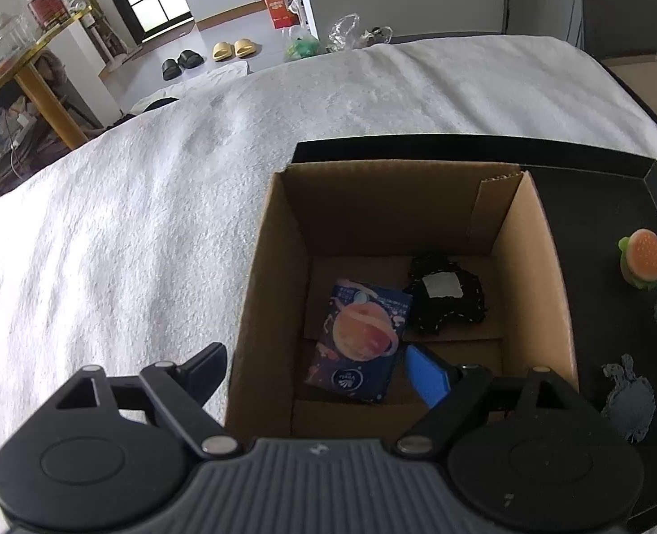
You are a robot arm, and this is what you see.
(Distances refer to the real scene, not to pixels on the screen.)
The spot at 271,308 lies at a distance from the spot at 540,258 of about 13.7 centimeters.
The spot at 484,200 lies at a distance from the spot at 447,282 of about 5.5 centimeters.
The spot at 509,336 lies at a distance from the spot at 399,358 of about 7.1 centimeters.
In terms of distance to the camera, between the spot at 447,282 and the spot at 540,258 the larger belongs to the spot at 447,282.
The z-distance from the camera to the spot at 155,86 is 146.5 centimeters.
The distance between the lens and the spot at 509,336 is 18.1 centimeters.
